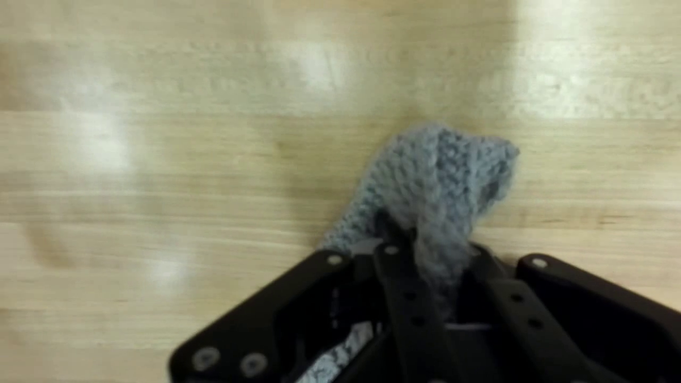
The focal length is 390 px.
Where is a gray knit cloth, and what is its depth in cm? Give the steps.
Pixel: (428, 183)
Edge pixels: (369, 168), (473, 227)
Size in the image = √((473 - 369)² + (227 - 168)²) = 120 px
True size ≈ 4.3 cm
Depth = focal length × true size / size in the image = 390 × 4.3 / 120 = 14.0 cm
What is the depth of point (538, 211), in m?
0.166
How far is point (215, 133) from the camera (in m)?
0.156
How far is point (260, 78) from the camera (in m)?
0.146
